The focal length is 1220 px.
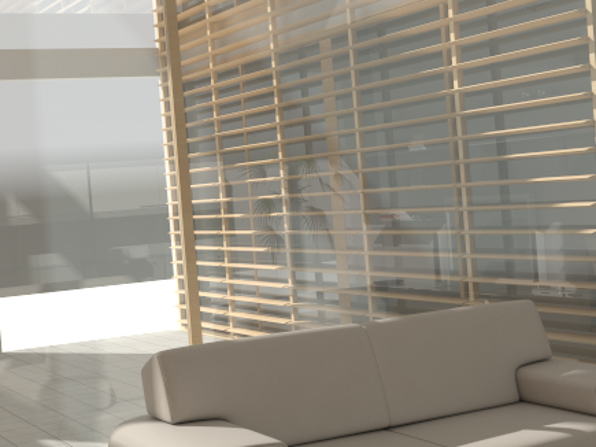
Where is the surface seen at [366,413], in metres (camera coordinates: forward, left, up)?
(4.83, -0.27, -0.75)

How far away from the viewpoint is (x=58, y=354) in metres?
5.28

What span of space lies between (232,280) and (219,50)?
1.06 meters

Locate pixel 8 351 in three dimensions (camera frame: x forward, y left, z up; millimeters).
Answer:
(5190, 1205, -535)

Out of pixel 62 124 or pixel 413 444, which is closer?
pixel 413 444

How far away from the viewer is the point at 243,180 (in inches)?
222

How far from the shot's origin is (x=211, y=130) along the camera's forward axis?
556 cm

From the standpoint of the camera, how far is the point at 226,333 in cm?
559

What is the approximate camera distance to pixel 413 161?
6031mm

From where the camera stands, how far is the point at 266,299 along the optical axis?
18.6 ft

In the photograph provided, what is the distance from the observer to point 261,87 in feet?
18.6

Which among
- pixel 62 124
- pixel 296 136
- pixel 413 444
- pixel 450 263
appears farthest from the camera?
pixel 450 263

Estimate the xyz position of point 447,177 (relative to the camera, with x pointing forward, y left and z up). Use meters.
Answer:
(6.12, -0.76, 0.23)

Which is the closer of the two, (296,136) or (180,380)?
(180,380)

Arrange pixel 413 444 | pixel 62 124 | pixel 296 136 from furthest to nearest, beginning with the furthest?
pixel 296 136, pixel 62 124, pixel 413 444

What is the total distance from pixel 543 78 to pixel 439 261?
45.9 inches

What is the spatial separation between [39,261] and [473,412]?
1.94 m

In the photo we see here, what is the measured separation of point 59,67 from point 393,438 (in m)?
2.13

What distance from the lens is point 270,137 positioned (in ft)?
18.7

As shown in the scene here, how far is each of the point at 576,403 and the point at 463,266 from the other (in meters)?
1.44

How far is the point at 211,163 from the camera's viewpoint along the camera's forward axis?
556 centimetres

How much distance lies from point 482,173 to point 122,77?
194 centimetres
